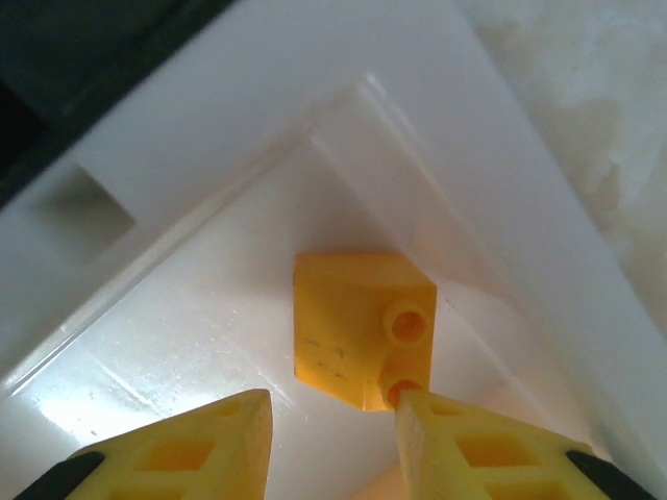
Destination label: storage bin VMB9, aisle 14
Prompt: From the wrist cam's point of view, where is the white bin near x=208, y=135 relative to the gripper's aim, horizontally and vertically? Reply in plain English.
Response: 3.3 cm to the left and 5.4 cm up to line up with the white bin near x=208, y=135.

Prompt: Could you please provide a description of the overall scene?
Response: A single yellow-orange toy brick with a sloped shape and round, hollow studs lies near the corner of a white plastic container. Two yellow gripper fingers with dark parts at their outer edges extend from the bottom of the view. A mottled beige surface is visible outside the container at the upper right, and something dark is at the upper left.

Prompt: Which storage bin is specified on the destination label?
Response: The destination label specifies storage bin VMB9.

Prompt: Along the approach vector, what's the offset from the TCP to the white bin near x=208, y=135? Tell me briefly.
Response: 3.9 cm along the approach axis.

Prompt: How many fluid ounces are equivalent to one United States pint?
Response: 16 US fluid ounces

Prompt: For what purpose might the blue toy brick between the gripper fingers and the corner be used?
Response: The toy brick is yellow-orange rather than blue, and it might be used for building with other bricks.

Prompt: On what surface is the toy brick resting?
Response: The toy brick is resting on the smooth, shiny bottom of a white plastic container.

